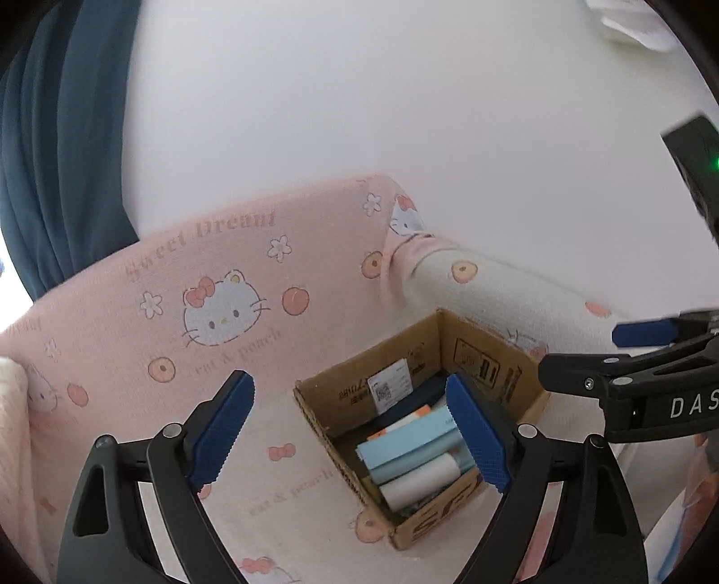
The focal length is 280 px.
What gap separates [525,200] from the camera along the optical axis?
0.432m

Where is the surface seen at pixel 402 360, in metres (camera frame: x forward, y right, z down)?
(0.455, 0.081, 0.103)

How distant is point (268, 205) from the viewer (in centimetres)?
55.8

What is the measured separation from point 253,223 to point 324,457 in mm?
491

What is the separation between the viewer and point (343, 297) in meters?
0.678

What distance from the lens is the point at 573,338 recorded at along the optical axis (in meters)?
0.321

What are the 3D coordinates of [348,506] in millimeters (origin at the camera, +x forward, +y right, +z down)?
(363, -11, 342)

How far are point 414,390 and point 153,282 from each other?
0.562 metres

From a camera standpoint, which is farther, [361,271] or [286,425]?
[361,271]

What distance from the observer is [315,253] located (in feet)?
2.065

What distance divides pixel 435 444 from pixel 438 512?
95 mm

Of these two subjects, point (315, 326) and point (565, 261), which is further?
point (315, 326)

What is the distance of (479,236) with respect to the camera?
553 millimetres

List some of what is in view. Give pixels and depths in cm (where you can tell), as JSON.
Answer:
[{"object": "open cardboard box", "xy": [490, 360], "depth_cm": 40.3}, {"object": "white roll", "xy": [418, 485], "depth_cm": 26.4}, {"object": "blue curtain", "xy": [59, 135]}]

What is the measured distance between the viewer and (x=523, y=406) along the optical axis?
353mm

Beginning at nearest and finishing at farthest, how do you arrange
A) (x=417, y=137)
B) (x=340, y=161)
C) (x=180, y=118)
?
(x=180, y=118), (x=417, y=137), (x=340, y=161)

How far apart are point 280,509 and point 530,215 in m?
0.702

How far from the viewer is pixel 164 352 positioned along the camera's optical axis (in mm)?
490
